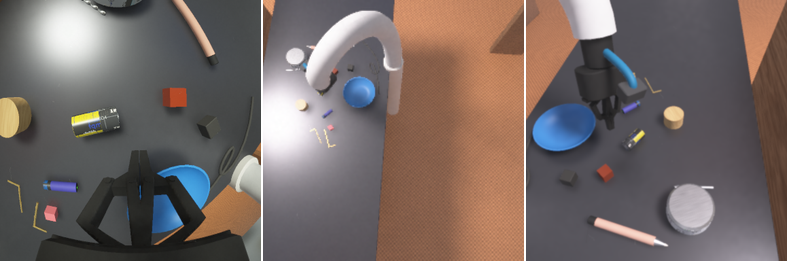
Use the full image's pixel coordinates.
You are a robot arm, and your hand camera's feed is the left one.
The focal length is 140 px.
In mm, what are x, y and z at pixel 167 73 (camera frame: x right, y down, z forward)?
(48, -75, 169)

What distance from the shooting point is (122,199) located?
0.658 ft

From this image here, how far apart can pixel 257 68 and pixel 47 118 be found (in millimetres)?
395

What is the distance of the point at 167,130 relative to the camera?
0.187 meters

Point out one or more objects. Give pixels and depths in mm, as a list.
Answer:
- block [174, 97]: 155 mm
- cube [51, 213]: 169 mm
- battery [95, 122]: 143 mm
- bowl [164, 206]: 215 mm
- marker [197, 31]: 149 mm
- cylinder [12, 116]: 119 mm

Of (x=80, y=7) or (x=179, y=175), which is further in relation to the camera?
(x=179, y=175)

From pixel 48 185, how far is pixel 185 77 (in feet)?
0.790

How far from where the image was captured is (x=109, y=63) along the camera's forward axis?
155 mm

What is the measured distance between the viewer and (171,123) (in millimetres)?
185

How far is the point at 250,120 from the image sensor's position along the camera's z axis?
0.209 metres

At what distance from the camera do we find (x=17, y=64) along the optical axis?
0.131 m

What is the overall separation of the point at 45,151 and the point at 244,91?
1.134 ft

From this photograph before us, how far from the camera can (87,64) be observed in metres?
0.151

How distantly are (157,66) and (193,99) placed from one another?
6.9cm

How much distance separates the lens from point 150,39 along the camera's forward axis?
0.507 feet

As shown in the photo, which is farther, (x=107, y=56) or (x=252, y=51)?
(x=252, y=51)

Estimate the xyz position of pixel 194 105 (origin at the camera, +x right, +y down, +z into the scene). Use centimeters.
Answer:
(9.2, -3.7, 18.5)
